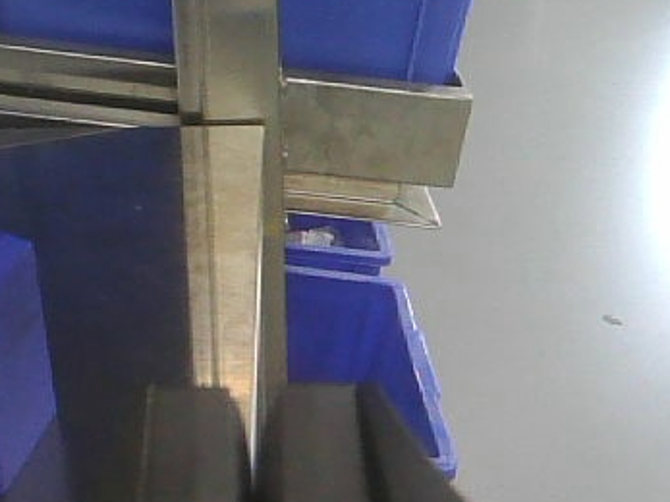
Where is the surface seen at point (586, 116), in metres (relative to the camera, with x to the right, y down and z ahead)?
(0.693, -0.376, 2.708)

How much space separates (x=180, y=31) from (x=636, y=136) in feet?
7.287

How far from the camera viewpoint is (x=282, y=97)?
57.8 centimetres

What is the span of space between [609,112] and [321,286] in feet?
5.898

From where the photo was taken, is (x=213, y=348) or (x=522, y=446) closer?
(x=213, y=348)

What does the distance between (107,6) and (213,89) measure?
10.3cm

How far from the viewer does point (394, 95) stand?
61.6cm

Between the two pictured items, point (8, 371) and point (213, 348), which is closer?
point (8, 371)

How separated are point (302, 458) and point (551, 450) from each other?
1444 millimetres

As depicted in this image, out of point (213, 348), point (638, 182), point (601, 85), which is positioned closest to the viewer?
point (213, 348)

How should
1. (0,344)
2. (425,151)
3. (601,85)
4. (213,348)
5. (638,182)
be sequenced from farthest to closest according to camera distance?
(601,85) → (638,182) → (425,151) → (213,348) → (0,344)

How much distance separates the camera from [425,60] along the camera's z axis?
25.37 inches

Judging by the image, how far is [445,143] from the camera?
638mm

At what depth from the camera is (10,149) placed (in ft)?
1.764

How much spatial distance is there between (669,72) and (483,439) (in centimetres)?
193.8

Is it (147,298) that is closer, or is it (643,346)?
(147,298)

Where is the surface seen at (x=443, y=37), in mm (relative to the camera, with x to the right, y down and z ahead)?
(72, -144, 642)

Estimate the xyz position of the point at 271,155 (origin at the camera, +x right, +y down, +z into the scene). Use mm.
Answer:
(-38, -56, 559)

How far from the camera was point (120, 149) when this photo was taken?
1.765ft

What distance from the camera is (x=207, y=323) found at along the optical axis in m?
0.377

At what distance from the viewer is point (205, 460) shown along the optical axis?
0.322ft

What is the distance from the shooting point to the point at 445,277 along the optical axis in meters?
1.929

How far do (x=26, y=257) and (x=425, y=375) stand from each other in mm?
755
